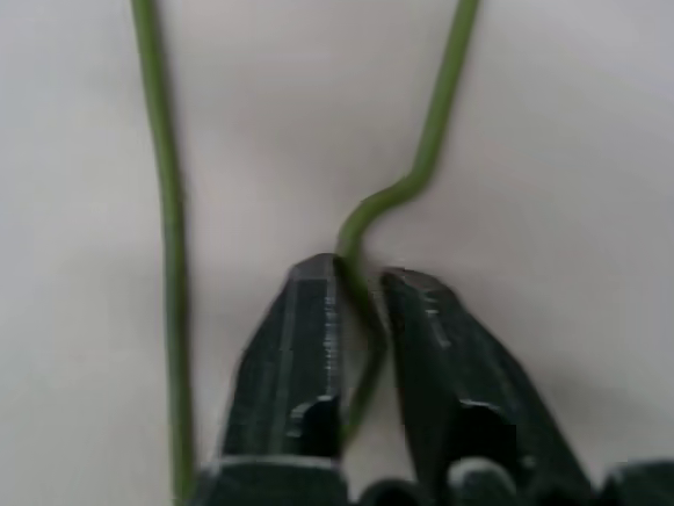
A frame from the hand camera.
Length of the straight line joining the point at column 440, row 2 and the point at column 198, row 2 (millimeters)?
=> Roughly 59 mm in a straight line.
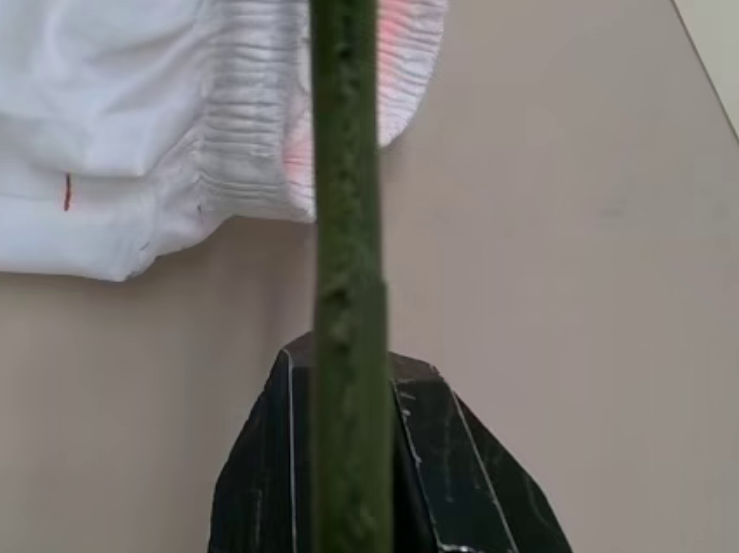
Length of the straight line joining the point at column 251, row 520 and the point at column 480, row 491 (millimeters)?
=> Roughly 22 mm in a straight line.
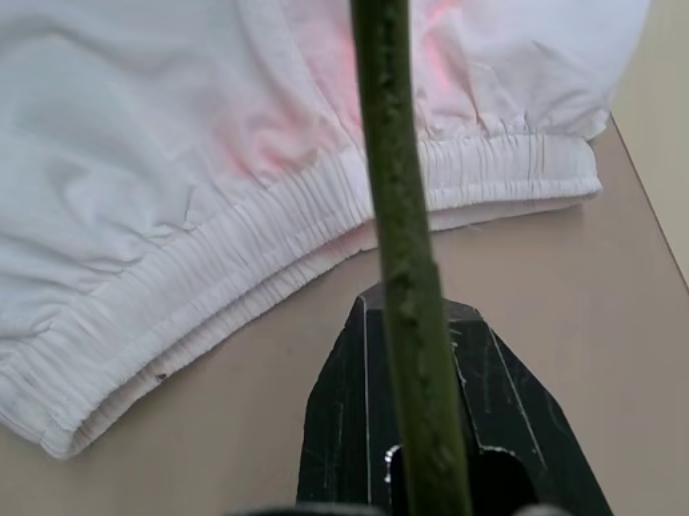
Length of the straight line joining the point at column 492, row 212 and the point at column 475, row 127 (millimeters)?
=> Roughly 37 mm in a straight line.
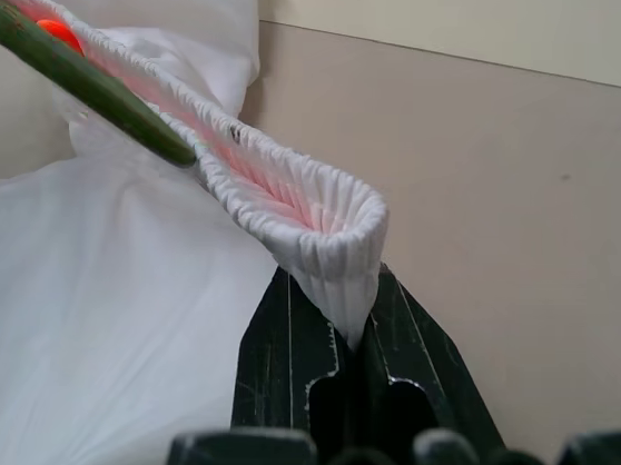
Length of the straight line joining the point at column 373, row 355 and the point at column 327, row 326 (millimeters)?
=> Roughly 8 mm in a straight line.
